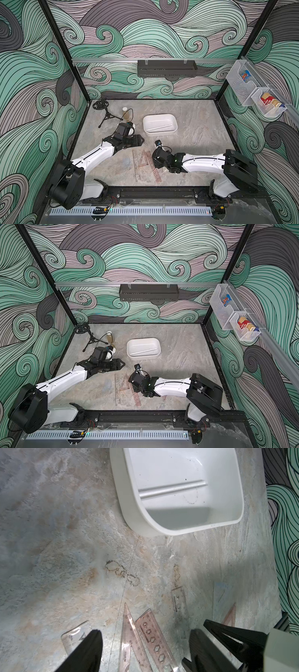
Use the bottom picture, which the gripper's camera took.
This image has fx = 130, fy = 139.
Looking at the pale narrow strip @ (172, 489) and the spot at (81, 661), what sits nearer the lens is the spot at (81, 661).
Looking at the spot at (28, 461) and the spot at (283, 505), what sits nearer the lens is the spot at (28, 461).
Looking at the spot at (4, 654) and the spot at (273, 495), what sits nearer the lens is the spot at (4, 654).
As the crow flies, the spot at (81, 661) to the pale narrow strip @ (172, 489) is 26 centimeters.
The camera is separated from the spot at (61, 620) by 15 centimeters.
Straight-line distance, the spot at (273, 495) to the spot at (61, 620): 79 centimeters.
